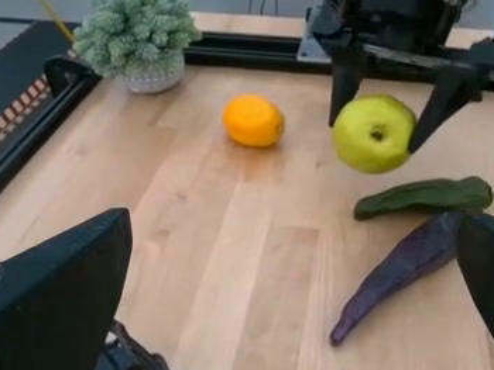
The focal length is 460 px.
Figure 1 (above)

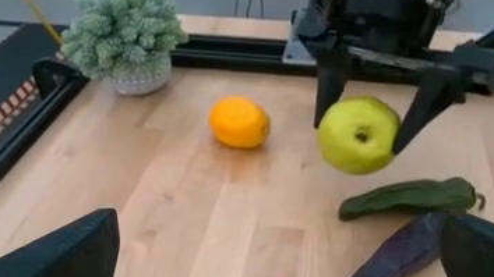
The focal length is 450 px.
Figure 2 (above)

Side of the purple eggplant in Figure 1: right.
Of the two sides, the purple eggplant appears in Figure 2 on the right.
